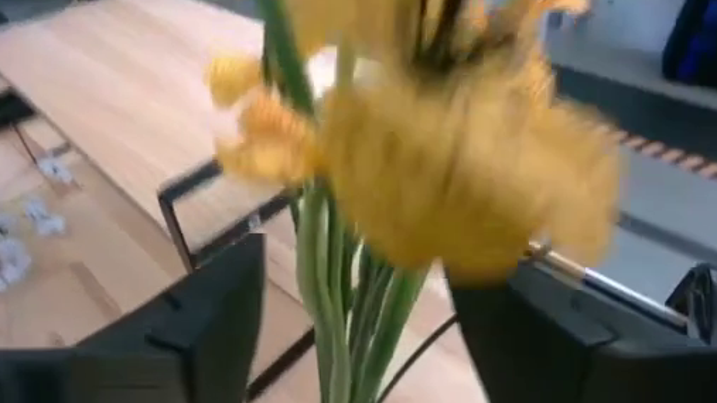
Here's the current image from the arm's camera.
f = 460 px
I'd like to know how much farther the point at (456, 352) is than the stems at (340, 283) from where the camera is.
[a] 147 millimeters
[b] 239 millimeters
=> b
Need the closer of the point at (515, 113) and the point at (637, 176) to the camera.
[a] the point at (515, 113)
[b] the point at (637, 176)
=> a
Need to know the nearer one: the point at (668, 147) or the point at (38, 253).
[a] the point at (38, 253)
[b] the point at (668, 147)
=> a
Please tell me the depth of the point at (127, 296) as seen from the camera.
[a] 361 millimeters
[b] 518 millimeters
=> a
